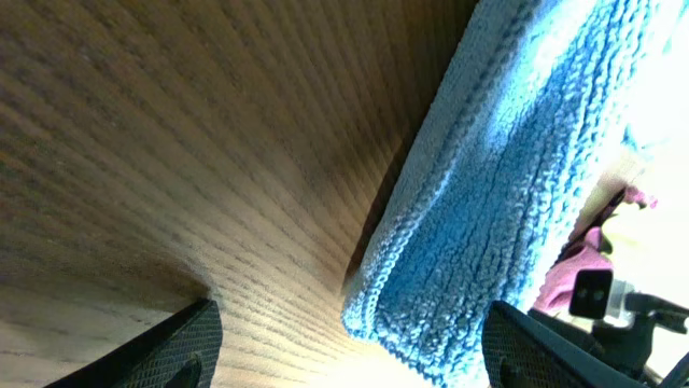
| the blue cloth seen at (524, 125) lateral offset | 5.6 centimeters to the right |
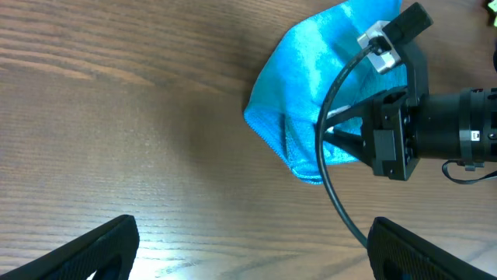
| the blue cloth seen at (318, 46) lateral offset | 8.6 centimeters to the right |
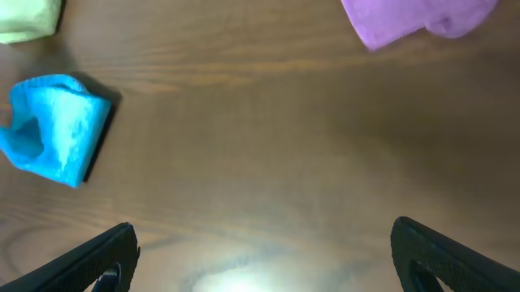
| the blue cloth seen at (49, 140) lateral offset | 28.5 centimeters to the left |
